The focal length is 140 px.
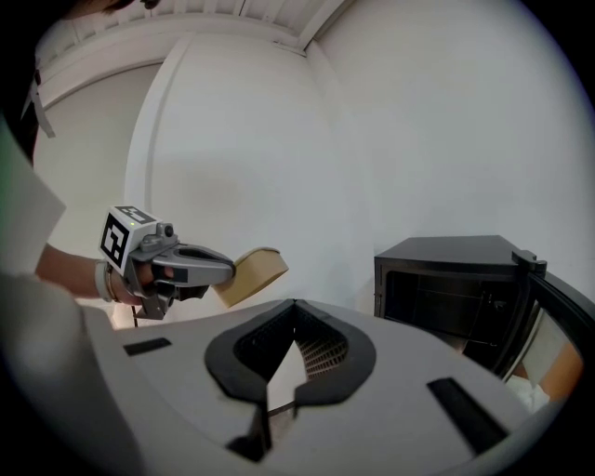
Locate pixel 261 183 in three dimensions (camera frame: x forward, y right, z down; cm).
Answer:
(56.0, -15.0, -21.4)

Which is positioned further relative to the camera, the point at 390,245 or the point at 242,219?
the point at 390,245

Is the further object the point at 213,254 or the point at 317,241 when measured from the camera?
the point at 317,241

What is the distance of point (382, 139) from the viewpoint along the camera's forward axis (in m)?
0.560

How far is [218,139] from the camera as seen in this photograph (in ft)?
1.538

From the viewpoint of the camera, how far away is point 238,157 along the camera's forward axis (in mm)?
513

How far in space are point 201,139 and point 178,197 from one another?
0.255 meters

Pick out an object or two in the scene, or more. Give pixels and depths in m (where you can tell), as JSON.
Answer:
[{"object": "tub", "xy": [253, 274], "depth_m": 0.188}, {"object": "fridge", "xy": [455, 278]}]

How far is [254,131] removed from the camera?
21.40 inches

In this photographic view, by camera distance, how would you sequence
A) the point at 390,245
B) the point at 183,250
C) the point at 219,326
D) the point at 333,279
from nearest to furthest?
1. the point at 219,326
2. the point at 183,250
3. the point at 390,245
4. the point at 333,279

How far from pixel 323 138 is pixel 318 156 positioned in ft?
0.528

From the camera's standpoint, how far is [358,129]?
64.9cm

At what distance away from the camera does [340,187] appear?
2.572 ft

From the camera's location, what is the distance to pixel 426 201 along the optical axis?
461 millimetres

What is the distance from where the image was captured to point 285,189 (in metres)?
0.613

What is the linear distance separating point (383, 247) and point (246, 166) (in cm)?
74.7

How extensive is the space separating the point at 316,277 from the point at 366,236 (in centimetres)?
34.6

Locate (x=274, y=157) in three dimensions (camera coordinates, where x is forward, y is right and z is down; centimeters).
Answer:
(59.0, -10.4, -35.2)
